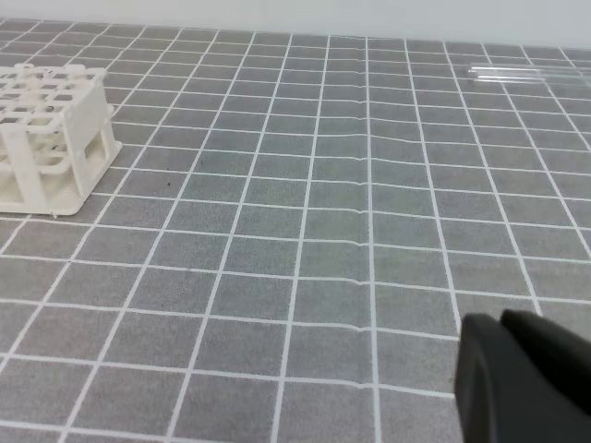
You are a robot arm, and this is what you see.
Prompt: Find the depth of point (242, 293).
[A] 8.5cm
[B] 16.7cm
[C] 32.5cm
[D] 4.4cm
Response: [C] 32.5cm

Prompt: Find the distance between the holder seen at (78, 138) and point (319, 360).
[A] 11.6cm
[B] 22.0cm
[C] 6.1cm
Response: [B] 22.0cm

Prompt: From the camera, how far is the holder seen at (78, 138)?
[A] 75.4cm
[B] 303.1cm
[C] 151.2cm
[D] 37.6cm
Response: [D] 37.6cm

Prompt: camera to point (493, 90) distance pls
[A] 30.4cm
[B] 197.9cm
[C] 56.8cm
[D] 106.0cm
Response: [C] 56.8cm

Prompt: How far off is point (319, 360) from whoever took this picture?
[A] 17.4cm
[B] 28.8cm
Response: [B] 28.8cm

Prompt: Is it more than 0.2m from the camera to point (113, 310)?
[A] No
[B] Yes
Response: [B] Yes

